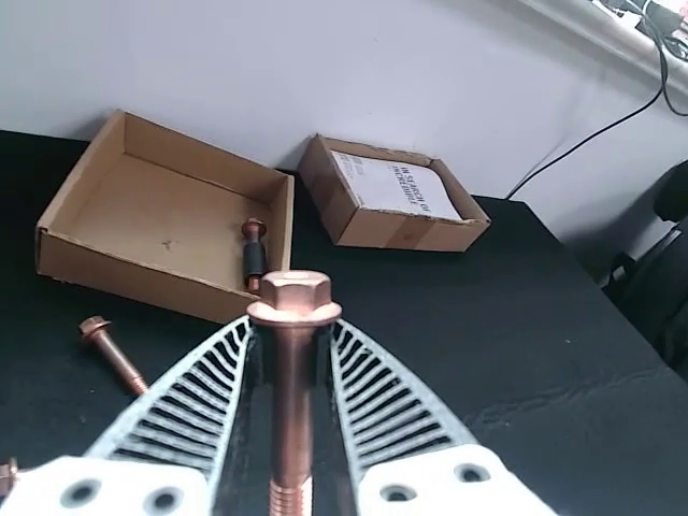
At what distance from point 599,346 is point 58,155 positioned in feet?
2.14

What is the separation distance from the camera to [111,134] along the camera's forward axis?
1.362 feet

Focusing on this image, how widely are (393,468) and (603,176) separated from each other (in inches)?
34.06

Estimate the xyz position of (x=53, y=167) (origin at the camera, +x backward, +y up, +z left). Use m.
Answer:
(-0.414, 0.072, 0.239)

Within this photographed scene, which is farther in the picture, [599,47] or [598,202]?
[598,202]

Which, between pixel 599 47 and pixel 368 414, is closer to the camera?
pixel 368 414

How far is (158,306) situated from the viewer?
0.36 metres

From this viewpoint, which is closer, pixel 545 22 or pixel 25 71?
pixel 25 71

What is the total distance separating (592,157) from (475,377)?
47.7 cm

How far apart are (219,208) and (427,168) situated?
30.7cm

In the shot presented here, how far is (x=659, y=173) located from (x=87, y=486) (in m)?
1.03

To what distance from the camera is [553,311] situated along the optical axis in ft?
2.10

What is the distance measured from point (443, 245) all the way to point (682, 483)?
0.36 m

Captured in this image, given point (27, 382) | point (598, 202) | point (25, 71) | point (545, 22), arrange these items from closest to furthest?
point (27, 382) < point (25, 71) < point (545, 22) < point (598, 202)

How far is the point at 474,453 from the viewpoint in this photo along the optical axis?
0.271ft

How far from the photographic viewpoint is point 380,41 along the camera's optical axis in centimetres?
49.7

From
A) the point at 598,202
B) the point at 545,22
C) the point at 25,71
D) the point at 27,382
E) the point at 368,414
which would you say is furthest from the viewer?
the point at 598,202

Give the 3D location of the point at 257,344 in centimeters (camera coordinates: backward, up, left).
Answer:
(-12.2, -2.3, 2.0)

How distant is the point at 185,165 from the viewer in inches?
18.67

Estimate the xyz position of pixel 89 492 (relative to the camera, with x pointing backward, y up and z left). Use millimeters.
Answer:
(-74, -36, 37)

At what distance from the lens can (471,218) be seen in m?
0.62

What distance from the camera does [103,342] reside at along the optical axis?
1.023 ft

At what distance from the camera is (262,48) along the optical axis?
1.497 ft
